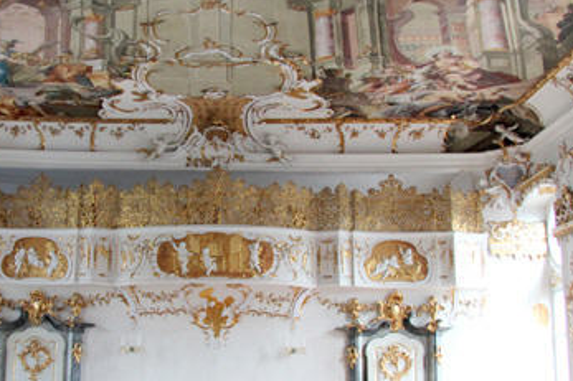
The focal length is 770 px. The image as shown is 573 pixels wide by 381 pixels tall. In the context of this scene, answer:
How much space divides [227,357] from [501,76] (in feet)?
26.6

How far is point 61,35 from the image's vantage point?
13.0 meters

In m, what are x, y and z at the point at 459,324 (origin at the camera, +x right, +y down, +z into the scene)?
(3.83, 2.98, 17.36)

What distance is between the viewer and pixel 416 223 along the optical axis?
54.7ft

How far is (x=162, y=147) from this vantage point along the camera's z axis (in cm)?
1712

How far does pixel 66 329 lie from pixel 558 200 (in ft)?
34.2

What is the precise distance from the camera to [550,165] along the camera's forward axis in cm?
1553

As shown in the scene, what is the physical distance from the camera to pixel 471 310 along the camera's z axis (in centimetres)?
1722

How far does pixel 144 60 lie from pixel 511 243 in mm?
9061

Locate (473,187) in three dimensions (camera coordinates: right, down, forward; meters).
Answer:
(4.25, -0.06, 18.08)

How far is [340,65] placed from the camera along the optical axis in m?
14.3

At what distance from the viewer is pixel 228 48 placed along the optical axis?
542 inches

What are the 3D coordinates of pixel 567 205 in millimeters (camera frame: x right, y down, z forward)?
(5140, 287, 14676)

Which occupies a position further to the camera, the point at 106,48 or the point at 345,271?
the point at 345,271

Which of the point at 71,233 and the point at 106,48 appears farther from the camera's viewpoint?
the point at 71,233

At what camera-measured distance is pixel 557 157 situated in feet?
50.9

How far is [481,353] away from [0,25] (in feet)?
39.7

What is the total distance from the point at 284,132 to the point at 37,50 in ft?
19.9

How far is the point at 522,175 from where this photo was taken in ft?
55.1

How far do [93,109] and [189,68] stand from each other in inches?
116
